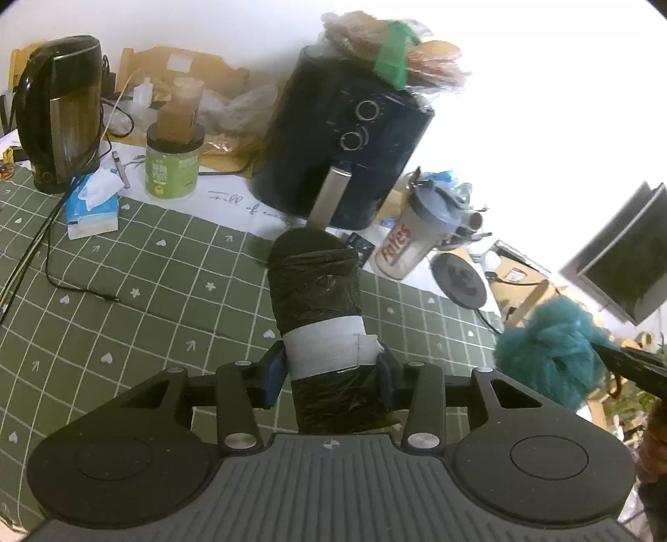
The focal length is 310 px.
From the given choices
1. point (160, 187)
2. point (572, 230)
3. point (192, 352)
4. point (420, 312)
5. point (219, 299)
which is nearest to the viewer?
point (192, 352)

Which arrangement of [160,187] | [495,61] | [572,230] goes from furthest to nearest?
[572,230], [495,61], [160,187]

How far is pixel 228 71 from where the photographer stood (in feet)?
2.03

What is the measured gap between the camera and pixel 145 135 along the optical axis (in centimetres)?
51.4

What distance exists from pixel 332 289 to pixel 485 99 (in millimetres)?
802

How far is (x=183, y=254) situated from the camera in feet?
1.33

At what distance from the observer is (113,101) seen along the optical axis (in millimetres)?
476

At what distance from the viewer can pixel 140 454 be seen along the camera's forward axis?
0.150 feet

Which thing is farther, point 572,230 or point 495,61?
point 572,230

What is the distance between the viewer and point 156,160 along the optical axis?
38.4 cm

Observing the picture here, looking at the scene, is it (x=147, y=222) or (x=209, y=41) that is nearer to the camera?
(x=147, y=222)

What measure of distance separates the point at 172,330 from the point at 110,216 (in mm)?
198

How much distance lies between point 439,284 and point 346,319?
0.51 m

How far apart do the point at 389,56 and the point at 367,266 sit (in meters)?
0.35

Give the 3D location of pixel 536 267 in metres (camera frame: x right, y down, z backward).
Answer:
(0.803, -0.035, -1.022)

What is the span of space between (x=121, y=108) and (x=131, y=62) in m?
0.22

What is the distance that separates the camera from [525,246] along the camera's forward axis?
97.1 centimetres

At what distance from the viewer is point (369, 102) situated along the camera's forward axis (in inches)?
14.37

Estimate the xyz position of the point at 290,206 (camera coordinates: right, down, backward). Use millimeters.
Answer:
(-68, -120, -517)

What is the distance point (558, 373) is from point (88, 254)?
0.56 metres

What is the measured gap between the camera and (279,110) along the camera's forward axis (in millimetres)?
429

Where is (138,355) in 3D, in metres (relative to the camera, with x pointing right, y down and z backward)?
(-0.219, 0.090, -0.295)

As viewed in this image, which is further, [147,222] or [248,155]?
[248,155]
